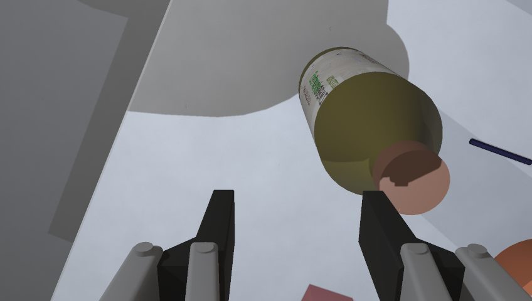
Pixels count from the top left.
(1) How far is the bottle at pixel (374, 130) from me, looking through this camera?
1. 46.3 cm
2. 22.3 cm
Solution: 2. 22.3 cm
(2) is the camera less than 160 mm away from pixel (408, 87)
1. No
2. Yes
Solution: 1. No
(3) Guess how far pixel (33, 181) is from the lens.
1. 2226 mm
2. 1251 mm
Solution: 2. 1251 mm
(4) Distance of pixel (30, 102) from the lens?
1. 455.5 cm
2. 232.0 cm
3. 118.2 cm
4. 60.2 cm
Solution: 3. 118.2 cm
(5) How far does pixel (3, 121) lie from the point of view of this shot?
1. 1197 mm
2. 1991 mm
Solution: 1. 1197 mm
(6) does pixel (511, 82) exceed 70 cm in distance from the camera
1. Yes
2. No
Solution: 2. No
